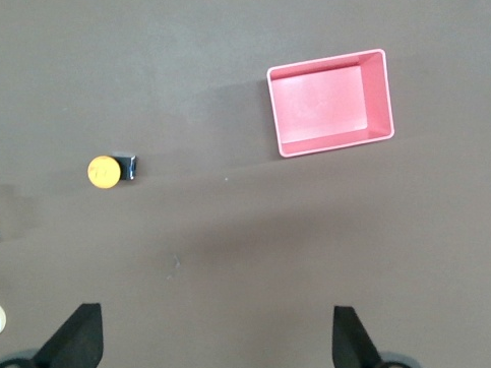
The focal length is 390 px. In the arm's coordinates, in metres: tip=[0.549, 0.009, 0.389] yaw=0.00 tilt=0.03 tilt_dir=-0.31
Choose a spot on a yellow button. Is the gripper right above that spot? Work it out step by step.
Yellow button: pixel (104, 171)
Going straight down, the gripper lands at: (228, 180)
Error right in the picture ≈ -0.149 m
Error up in the picture ≈ 0.024 m
Picture right, in the arm's axes = (cos(yaw), sin(yaw)) = (cos(0.00), sin(0.00)) = (1.000, 0.000)
Picture up, in the arm's axes = (-sin(yaw), cos(yaw)) = (0.000, 1.000)
Move = error right · picture right + error up · picture up = -0.149 · (1.000, 0.000) + 0.024 · (0.000, 1.000) = (-0.149, 0.024) m
New position = tip + move = (0.549, 0.009) + (-0.149, 0.024) = (0.400, 0.033) m
Distance to move = √((-0.149)² + 0.024²) = 0.151 m
Lined up (within 0.02 m)? 0.151 ≥ 0.02, so no
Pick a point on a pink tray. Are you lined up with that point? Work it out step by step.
Pink tray: pixel (329, 101)
Going straight down, the gripper lands at: (228, 180)
Error right in the picture ≈ 0.141 m
Error up in the picture ≈ 0.109 m
Picture right, in the arm's axes = (cos(yaw), sin(yaw)) = (cos(0.00), sin(0.00)) = (1.000, 0.000)
Picture up, in the arm's axes = (-sin(yaw), cos(yaw)) = (0.000, 1.000)
Move = error right · picture right + error up · picture up = 0.141 · (1.000, 0.000) + 0.109 · (0.000, 1.000) = (0.141, 0.109) m
New position = tip + move = (0.549, 0.009) + (0.141, 0.109) = (0.690, 0.118) m
Distance to move = √(0.141² + 0.109²) = 0.178 m
Lined up (within 0.02 m)? 0.178 ≥ 0.02, so no
